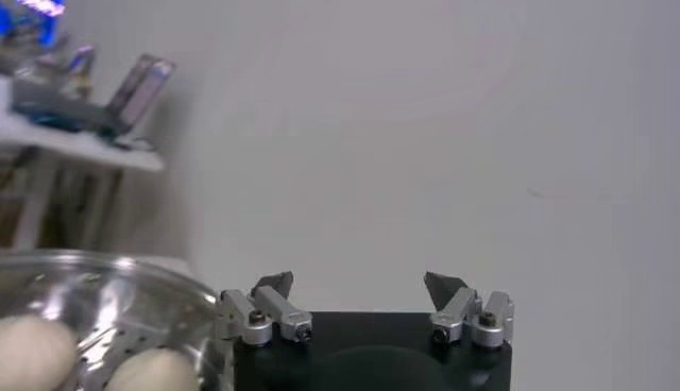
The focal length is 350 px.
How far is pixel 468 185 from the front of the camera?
1.445 ft

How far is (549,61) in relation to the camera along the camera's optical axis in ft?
1.330

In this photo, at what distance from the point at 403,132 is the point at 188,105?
829 mm

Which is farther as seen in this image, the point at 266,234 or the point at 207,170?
the point at 207,170

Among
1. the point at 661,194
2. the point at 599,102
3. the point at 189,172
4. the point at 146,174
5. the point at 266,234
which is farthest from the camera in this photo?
the point at 146,174

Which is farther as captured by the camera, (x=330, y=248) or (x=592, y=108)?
(x=330, y=248)

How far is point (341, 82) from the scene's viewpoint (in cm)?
64.2

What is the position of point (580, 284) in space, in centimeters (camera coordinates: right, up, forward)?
(23.4, -8.6, 34.0)

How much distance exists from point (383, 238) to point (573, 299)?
0.803 ft

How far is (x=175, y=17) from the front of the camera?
124.4 centimetres

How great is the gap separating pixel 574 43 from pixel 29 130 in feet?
3.118

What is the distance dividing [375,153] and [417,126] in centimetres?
7.9

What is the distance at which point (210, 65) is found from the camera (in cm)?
103.8

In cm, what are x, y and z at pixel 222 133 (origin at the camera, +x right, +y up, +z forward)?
(-32.0, 16.8, 91.5)

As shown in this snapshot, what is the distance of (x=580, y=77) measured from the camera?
380mm

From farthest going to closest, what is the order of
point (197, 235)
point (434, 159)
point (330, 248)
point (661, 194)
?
point (197, 235) → point (330, 248) → point (434, 159) → point (661, 194)

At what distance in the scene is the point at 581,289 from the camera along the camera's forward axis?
0.339 metres

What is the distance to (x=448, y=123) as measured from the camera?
47.7 cm

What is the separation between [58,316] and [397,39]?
0.585 meters

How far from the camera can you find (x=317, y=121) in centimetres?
66.8

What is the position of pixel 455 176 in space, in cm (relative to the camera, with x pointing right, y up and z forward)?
(14.5, 2.6, 45.4)

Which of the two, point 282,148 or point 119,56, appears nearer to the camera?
point 282,148

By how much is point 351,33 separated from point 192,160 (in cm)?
60.3
